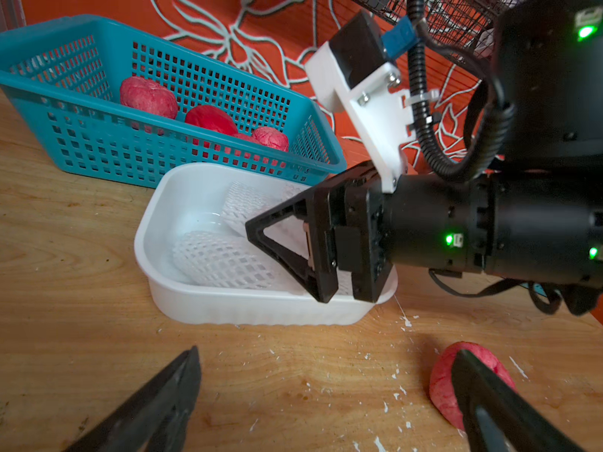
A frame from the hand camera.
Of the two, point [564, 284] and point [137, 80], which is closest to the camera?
Point [564, 284].

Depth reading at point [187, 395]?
9.4 cm.

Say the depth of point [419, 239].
13.2 cm.

